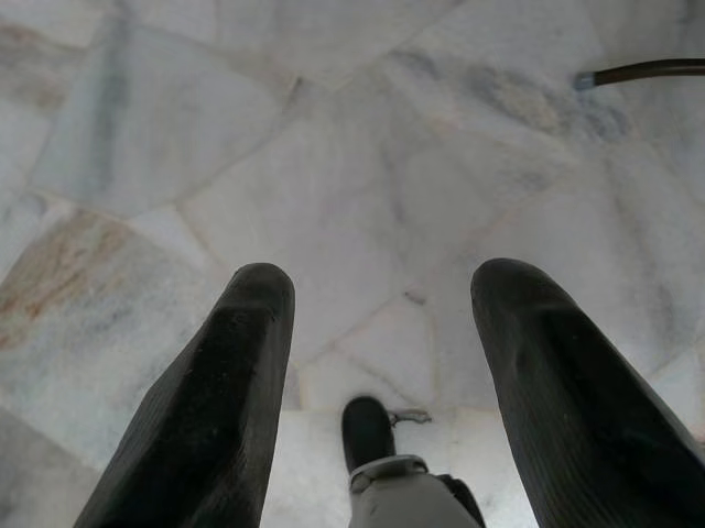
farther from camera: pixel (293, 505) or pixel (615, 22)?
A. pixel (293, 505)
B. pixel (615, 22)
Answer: B
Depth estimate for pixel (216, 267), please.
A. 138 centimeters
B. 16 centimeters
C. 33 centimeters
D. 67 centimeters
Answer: D
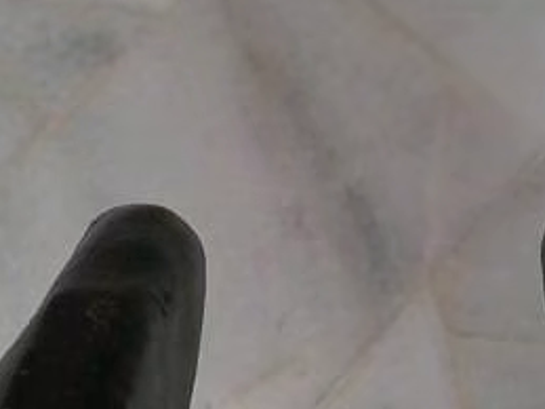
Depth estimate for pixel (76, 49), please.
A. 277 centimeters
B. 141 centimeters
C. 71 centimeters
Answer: C
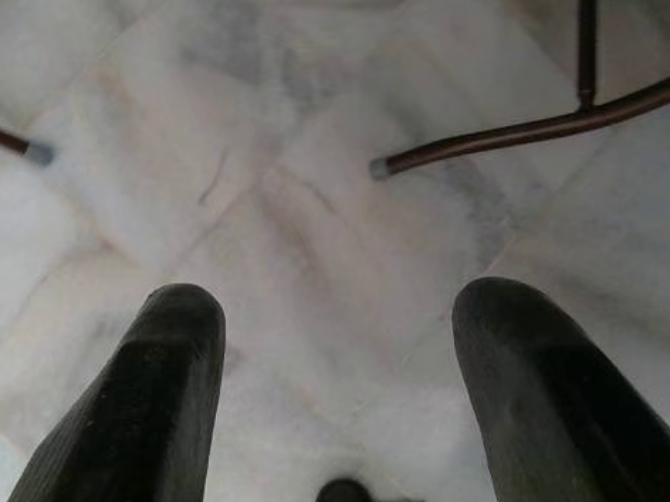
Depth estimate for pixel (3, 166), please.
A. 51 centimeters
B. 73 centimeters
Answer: B
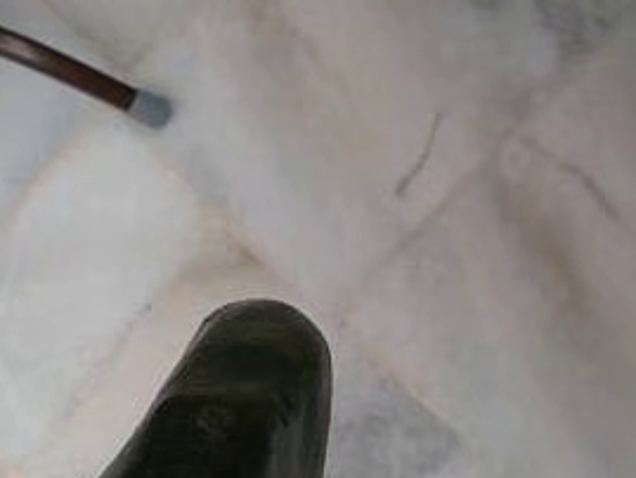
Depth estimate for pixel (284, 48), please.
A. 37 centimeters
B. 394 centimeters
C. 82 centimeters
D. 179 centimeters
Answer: C
